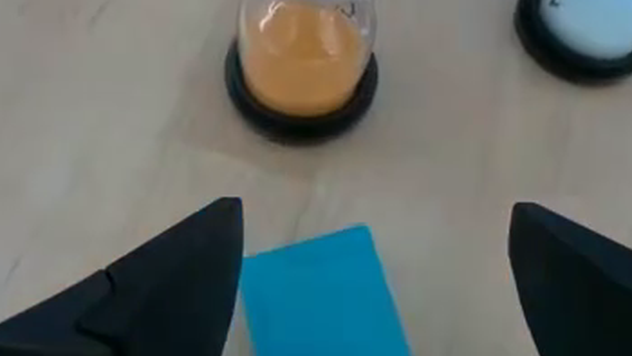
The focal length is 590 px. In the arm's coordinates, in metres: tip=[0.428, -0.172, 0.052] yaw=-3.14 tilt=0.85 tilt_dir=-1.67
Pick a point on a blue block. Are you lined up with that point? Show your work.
Blue block: at (333, 351)
Spot straight below the gripper: (344, 274)
Offset right in the image ≈ -0.003 m
Offset up in the image ≈ -0.017 m
Image right, in the arm's axes = (cos(yaw), sin(yaw)) = (cos(-3.14), sin(-3.14)) = (-1.000, -0.002)
Image up, in the arm's axes = (-sin(yaw), cos(yaw)) = (0.002, -1.000)
Move = offset right · image right + offset up · image up = -0.003 · (-1.000, -0.002) + (-0.017) · (0.002, -1.000) = (0.003, 0.017) m
Goal = tip + move = (0.428, -0.172) + (0.003, 0.017) = (0.431, -0.155) m
Distance to move = √(0.003² + 0.017²) = 0.017 m
Lined up (within 0.02 m)? 0.017 < 0.02, so yes
